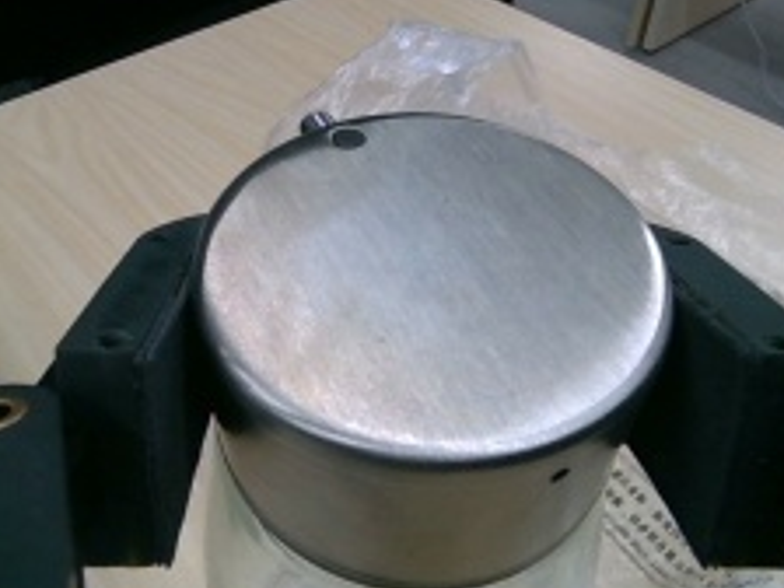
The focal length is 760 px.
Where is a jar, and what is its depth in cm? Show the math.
Location: (439, 309)
Edge pixels: (218, 376), (649, 376)
Span in the image = 649 - 218 = 431 px
Physical span ≈ 3.6 cm
Distance from the camera = focal length · physical span / span in the image = 760 · 3.6 / 431 = 6.3 cm
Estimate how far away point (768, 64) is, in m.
1.81
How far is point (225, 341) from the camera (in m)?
0.07
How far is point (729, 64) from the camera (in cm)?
181.0
